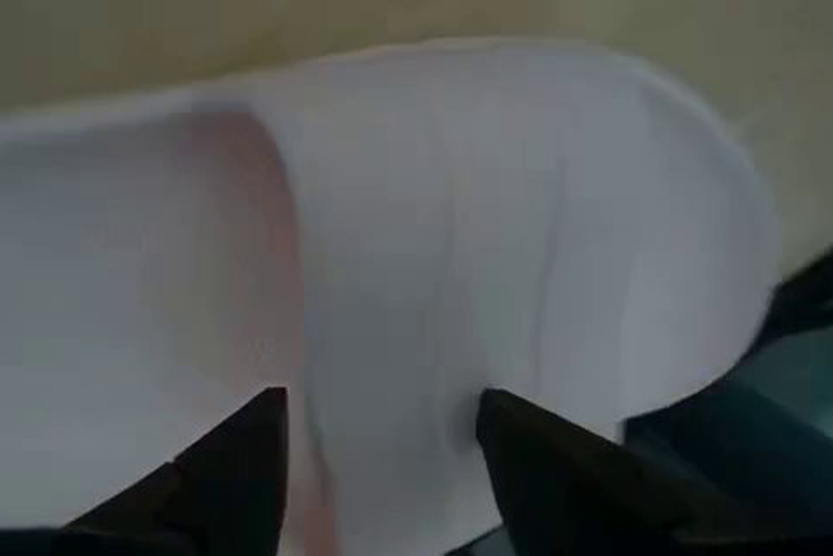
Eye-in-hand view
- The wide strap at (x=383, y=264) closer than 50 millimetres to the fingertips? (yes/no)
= Yes
